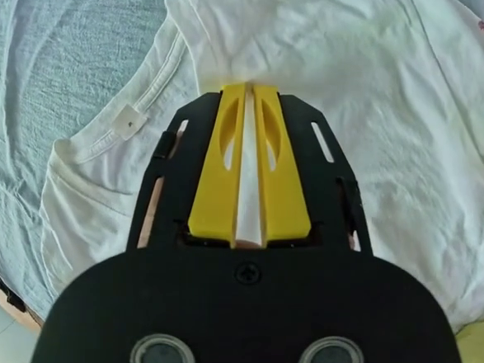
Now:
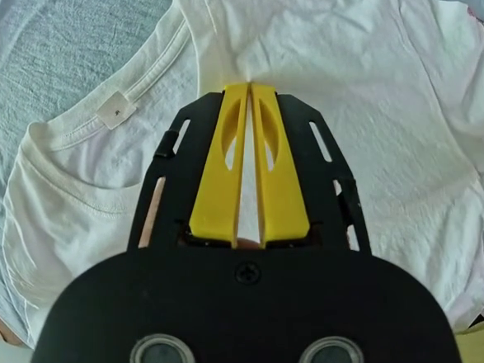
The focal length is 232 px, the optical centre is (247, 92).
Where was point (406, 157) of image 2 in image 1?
[418, 146]
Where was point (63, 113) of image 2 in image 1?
[83, 129]
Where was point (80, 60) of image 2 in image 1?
[91, 78]
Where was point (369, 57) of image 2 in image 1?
[371, 45]
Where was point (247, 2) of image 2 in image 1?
[236, 2]
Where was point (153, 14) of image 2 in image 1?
[151, 27]
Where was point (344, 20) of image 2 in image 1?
[340, 7]
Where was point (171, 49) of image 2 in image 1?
[171, 59]
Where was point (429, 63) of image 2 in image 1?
[439, 44]
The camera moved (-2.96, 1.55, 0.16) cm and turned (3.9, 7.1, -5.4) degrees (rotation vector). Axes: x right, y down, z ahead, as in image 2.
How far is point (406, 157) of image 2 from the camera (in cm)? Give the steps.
In image 1: (418, 146)
Lens distortion: too large to triangulate
Depth ≈ 22.9 cm
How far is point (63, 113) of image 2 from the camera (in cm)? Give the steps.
In image 1: (83, 129)
Lens distortion: too large to triangulate
Depth ≈ 21.7 cm
